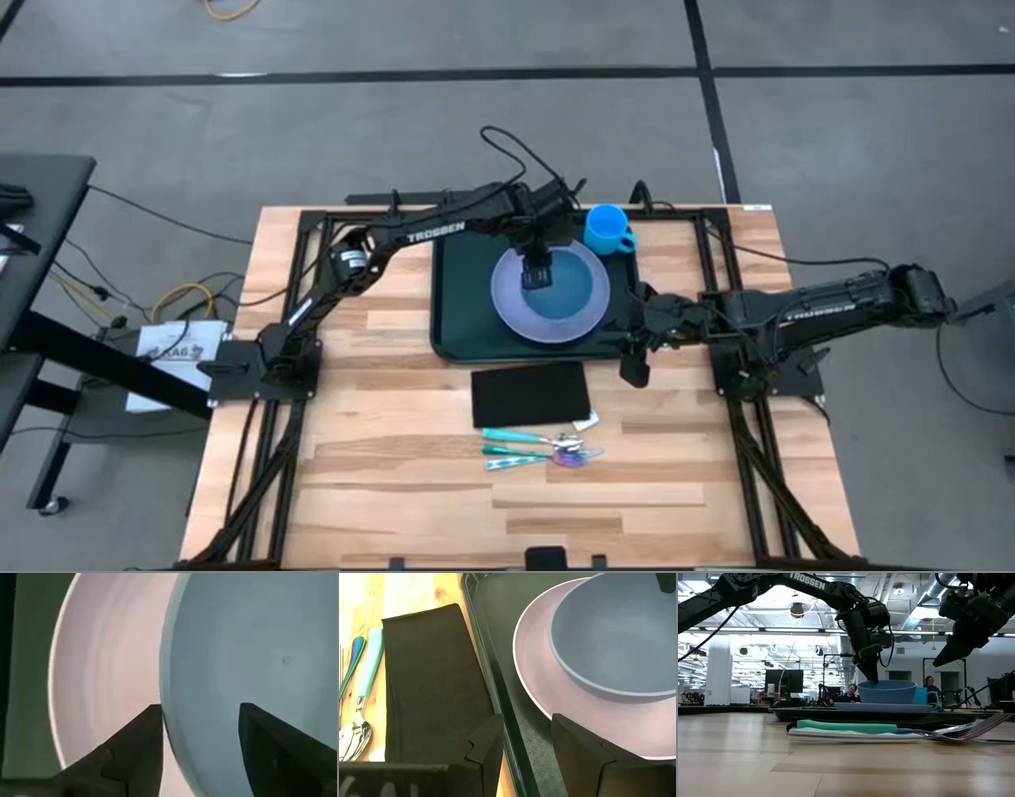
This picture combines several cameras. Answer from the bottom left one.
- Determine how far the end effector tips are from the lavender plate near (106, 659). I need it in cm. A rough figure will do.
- 8 cm
